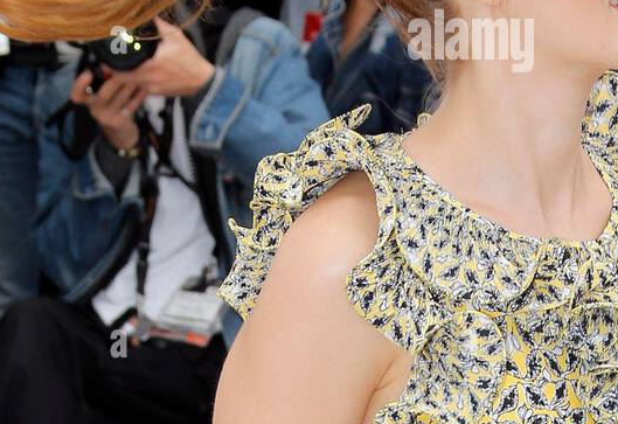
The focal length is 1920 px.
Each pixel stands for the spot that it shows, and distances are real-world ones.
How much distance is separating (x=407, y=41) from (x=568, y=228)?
305mm

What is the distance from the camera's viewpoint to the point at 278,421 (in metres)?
2.04

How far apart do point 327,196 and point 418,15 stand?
0.93 feet

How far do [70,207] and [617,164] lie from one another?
6.78 feet

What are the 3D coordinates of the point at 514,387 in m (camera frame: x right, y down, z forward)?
(0.23, 0.20, 2.16)

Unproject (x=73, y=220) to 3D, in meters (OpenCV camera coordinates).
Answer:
(-0.52, 0.02, 4.30)

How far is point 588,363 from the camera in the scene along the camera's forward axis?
2.22 meters

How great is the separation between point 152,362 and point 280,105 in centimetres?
60

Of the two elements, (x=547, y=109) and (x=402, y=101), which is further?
(x=402, y=101)

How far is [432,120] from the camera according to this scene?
90.8 inches

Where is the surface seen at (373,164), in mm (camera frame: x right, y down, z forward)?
(74, -55, 2202)

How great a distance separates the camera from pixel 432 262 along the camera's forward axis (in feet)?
7.03

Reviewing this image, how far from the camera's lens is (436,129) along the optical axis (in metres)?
2.28

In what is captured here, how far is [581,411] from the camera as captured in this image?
86.4 inches

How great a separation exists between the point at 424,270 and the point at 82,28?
543mm

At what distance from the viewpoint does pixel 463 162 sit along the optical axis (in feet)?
7.35

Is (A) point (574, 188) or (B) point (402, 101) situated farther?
(B) point (402, 101)

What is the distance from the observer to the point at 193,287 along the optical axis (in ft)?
13.7

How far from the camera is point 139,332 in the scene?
415 cm

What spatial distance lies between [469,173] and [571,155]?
0.14 m
